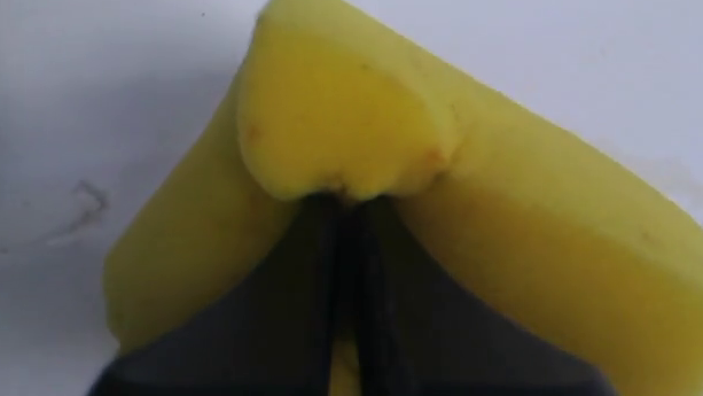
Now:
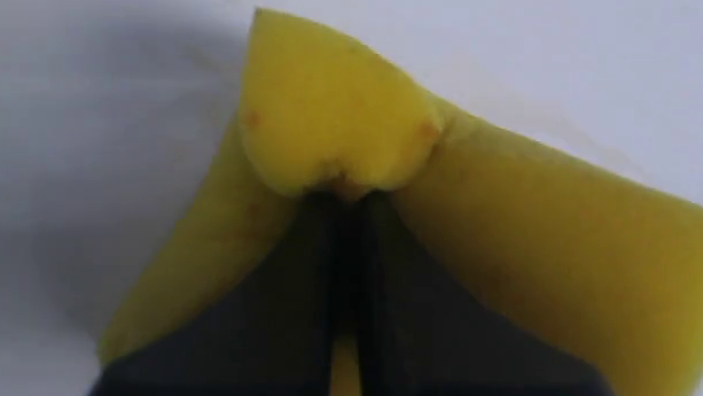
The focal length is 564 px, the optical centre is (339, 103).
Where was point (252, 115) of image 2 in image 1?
moved
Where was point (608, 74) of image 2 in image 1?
[690, 106]
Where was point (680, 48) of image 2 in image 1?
out of view
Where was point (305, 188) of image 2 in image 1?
moved
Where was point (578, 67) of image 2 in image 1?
[658, 105]
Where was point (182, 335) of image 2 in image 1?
on the gripper
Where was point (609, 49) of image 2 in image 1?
[685, 82]
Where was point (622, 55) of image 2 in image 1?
[699, 85]
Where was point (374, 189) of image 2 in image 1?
moved
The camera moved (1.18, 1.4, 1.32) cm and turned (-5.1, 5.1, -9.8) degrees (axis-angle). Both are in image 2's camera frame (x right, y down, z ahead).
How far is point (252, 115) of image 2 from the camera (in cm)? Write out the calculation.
Same point in image 1: it moved, so can't triangulate
Estimated depth ≈ 12.3 cm
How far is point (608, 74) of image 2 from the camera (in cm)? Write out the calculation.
Same point in image 1: (690, 106)
Lens distortion: small
Corrected for the turn = (690, 106) rotated by (5.1, -5.1, 9.8) degrees = (623, 110)
Disparity in y = 110 − 74 = 36 px
Pixels from centre = 110 − 103 = 7 px
Depth = (focal length × move down − pixels from centre × move ahead) / disparity = (564 × 1.4 − 7 × 1.32) / 36 = (789.6 − 9.24) / 36 = 780.36 / 36 = 21.7 cm
